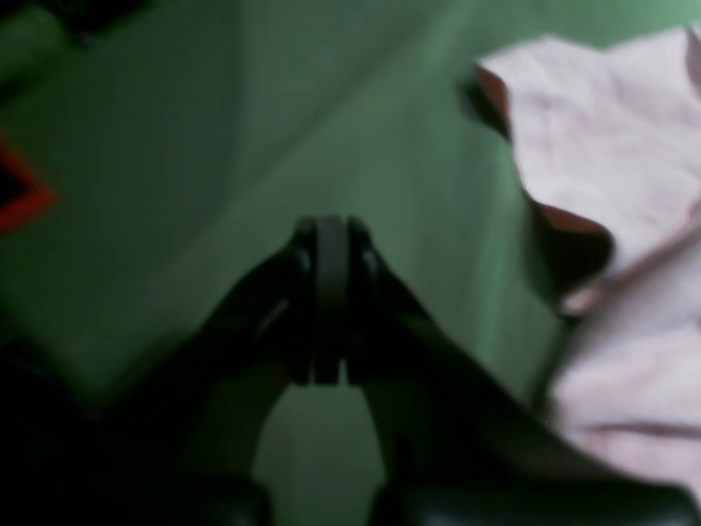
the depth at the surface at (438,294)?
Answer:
around 20.0 centimeters
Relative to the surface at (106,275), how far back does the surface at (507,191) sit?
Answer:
around 5.7 centimeters
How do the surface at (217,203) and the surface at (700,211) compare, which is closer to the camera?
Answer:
the surface at (217,203)
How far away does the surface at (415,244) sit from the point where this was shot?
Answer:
around 20.4 centimeters
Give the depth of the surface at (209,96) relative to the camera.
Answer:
around 19.7 centimeters
